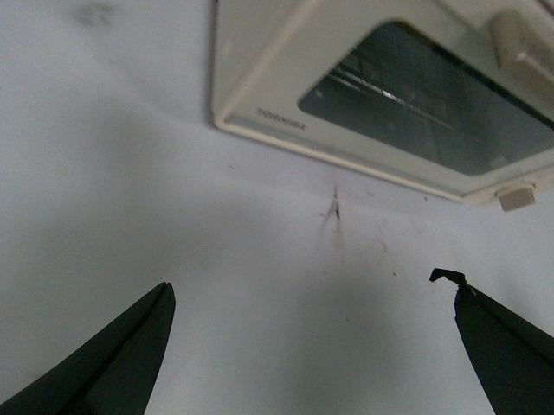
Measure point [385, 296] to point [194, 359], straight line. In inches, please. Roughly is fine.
7 inches
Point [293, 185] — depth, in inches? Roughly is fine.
12 inches
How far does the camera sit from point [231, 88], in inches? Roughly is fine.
8 inches
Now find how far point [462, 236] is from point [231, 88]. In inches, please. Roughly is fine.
13 inches
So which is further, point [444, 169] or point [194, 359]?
Point [444, 169]
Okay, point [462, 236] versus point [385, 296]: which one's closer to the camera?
Point [385, 296]
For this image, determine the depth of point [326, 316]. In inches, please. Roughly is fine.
11 inches
